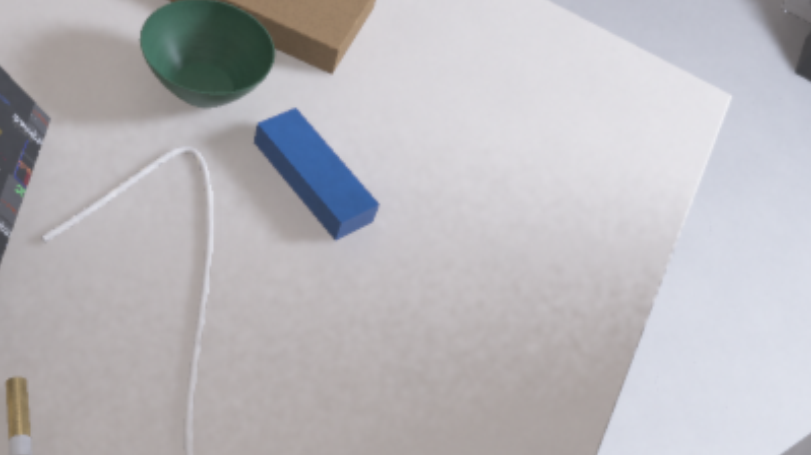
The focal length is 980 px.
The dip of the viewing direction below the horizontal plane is 50 degrees.
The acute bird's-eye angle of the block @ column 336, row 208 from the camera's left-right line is 50 degrees.
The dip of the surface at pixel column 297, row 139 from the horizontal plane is 0 degrees.
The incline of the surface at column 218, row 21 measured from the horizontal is 62 degrees.
